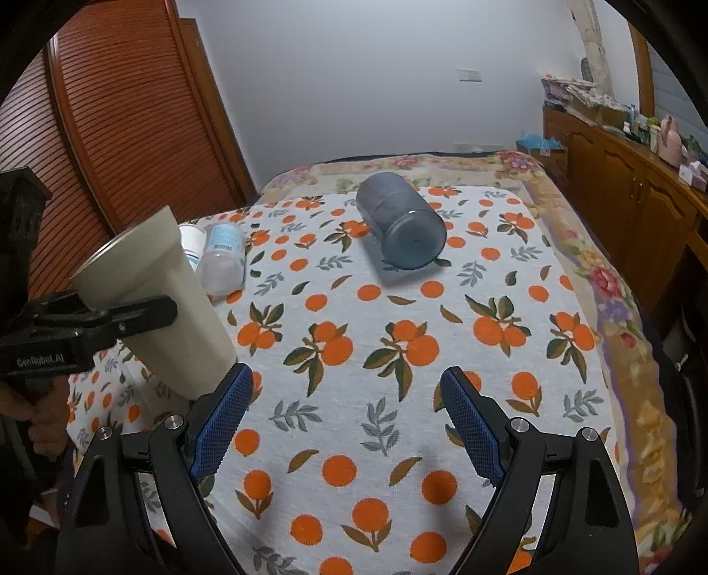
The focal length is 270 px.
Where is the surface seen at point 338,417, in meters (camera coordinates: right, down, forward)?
(-0.006, 0.082, 0.168)

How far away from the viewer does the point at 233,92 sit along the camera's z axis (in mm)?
1702

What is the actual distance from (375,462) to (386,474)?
0.035 feet

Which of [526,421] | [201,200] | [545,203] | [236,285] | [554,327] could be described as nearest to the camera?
[526,421]

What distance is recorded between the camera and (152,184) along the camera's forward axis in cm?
80.2

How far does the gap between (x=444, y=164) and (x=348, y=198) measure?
3.138 ft

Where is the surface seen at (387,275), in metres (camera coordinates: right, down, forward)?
(0.039, -0.017, 0.256)

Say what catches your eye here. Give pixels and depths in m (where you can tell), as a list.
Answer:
- tumbler (183,324): 0.148 m
- wooden sideboard (628,195)
- blue translucent cup (401,221): 0.216 m
- table (398,442): 0.147 m
- clear plastic bottle (221,259)

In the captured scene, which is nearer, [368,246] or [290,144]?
[368,246]

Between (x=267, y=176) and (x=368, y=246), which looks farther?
(x=267, y=176)

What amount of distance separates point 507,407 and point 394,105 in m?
2.134

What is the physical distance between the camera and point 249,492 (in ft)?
0.446

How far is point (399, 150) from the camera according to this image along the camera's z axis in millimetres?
1919

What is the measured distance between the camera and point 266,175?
2.285m

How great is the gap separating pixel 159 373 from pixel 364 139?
86.18 inches

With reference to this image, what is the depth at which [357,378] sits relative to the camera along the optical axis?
18.7 cm

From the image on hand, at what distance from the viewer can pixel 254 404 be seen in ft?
0.611

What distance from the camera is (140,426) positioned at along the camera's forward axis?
180 millimetres
